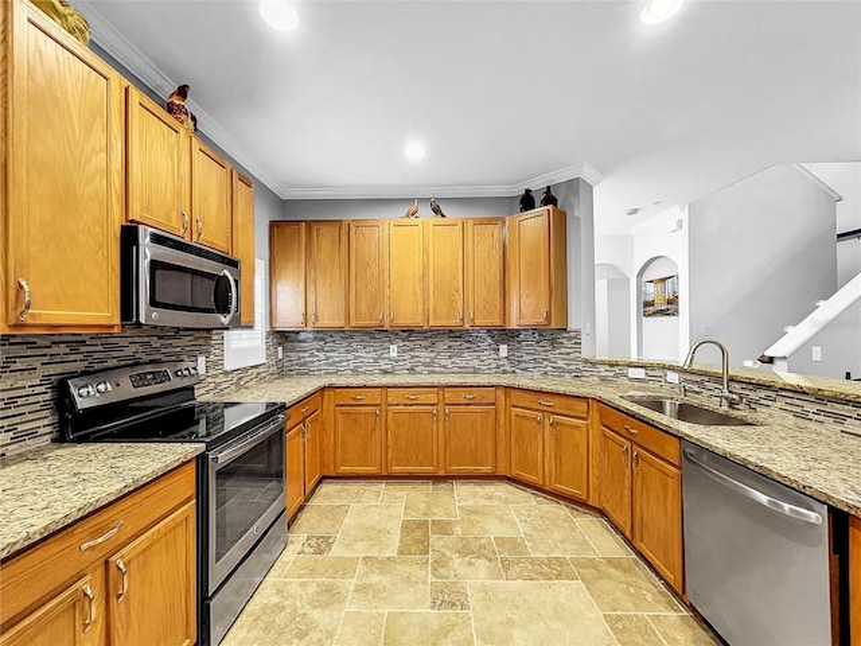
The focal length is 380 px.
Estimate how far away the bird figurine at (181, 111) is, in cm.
188.1
